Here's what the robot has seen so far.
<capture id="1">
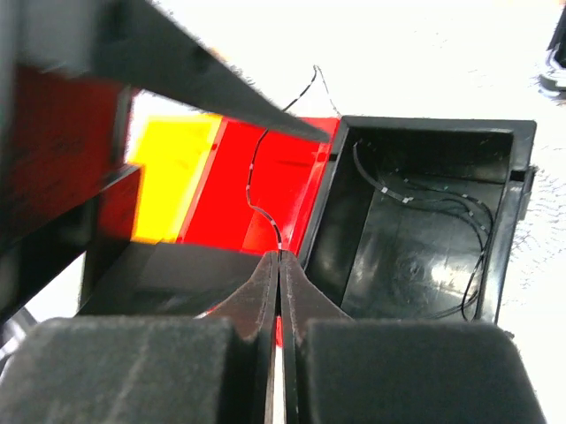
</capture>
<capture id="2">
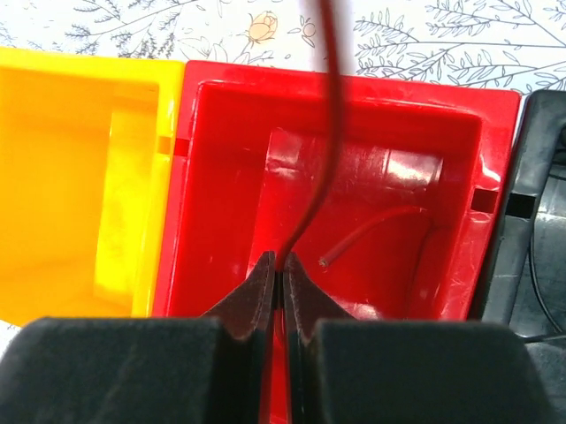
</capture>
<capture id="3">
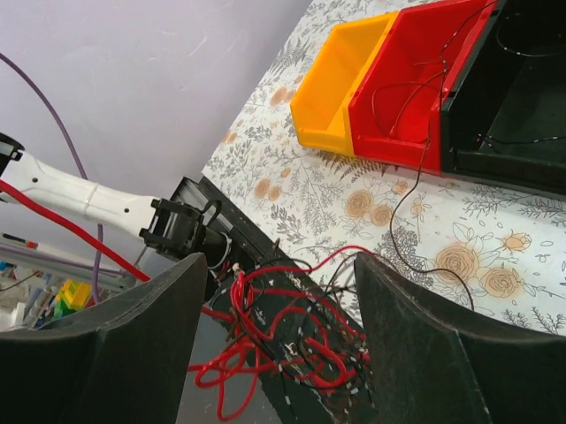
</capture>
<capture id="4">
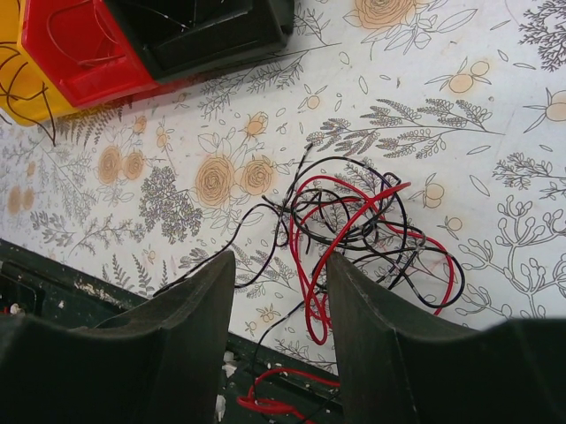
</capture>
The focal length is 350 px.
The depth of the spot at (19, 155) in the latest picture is four hundred sixty-four millimetres.
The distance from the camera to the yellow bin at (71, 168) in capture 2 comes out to two hundred twenty-two millimetres.
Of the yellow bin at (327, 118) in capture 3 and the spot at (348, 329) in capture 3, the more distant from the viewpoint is the yellow bin at (327, 118) in capture 3.
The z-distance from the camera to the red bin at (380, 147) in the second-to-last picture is four hundred three millimetres.
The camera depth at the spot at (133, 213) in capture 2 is two hundred forty-four millimetres.
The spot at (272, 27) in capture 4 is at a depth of two hundred ten millimetres.
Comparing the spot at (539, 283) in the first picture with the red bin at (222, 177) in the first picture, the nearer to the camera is the spot at (539, 283) in the first picture.
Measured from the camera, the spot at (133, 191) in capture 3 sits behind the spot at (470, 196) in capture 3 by four hundred fifty-five millimetres.
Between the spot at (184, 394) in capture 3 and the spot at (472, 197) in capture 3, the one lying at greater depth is the spot at (184, 394) in capture 3.
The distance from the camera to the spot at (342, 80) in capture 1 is three hundred sixty-three millimetres.
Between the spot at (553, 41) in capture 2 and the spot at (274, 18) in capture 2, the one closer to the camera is the spot at (553, 41) in capture 2.
